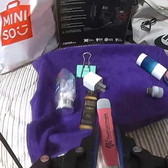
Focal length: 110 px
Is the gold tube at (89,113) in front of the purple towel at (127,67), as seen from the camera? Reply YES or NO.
YES.

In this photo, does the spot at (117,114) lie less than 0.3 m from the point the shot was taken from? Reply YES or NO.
YES.

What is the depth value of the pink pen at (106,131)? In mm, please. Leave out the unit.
108

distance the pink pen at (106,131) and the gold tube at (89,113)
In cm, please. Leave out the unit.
7.5

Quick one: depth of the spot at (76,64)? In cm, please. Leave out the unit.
27.2

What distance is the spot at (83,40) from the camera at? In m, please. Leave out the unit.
0.333

